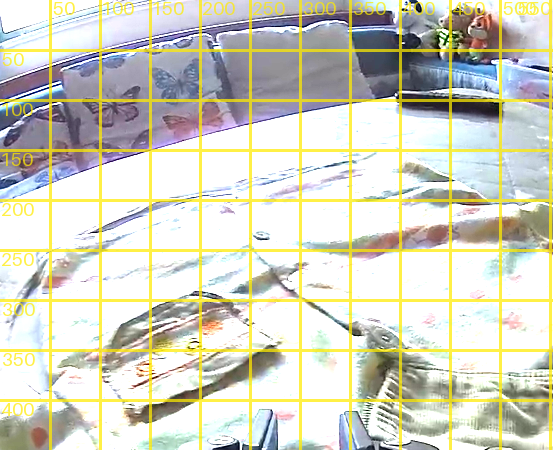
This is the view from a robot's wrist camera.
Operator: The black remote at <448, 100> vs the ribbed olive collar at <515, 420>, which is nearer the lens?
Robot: The ribbed olive collar
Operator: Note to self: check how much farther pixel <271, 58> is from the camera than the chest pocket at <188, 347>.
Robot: 163.1 centimetres
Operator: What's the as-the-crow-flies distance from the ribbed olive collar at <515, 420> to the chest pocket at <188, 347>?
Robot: 16.0 centimetres
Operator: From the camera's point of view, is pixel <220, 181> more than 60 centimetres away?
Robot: No
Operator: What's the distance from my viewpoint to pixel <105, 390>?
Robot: 20.8 centimetres
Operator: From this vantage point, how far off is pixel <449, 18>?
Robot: 196.8 centimetres
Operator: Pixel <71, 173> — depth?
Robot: 155.3 centimetres
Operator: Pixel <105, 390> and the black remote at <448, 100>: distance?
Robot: 61.7 centimetres
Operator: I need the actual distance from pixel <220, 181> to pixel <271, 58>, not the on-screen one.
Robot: 155.5 centimetres
